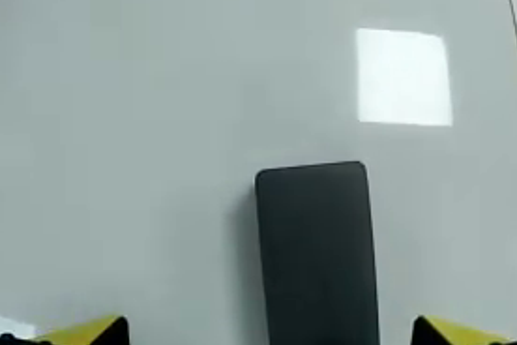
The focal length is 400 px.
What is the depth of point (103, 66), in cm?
20.6
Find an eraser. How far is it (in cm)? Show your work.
Pixel: (319, 282)
Edge pixels: (265, 293), (375, 283)
Apparent size = √((375 − 265)² + (293 − 283)²) = 110 px
Actual size ≈ 4.5 cm
Depth = focal length × actual size / apparent size = 400 × 4.5 / 110 = 16.4 cm
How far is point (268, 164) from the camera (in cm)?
19.9
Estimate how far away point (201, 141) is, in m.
0.200
